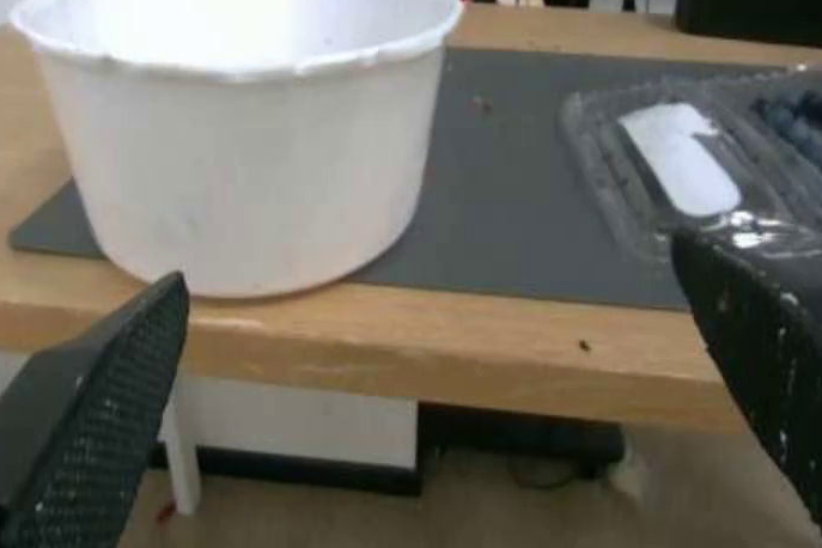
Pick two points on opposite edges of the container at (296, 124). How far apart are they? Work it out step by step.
Physical size ~ 16.7 cm
Endpoints: (61, 130), (431, 122)
Apparent size = sqrt((431 - 61)**2 + (130 - 122)**2) = 370 px
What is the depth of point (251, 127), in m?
0.221
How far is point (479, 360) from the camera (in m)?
0.246
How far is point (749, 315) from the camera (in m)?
0.094
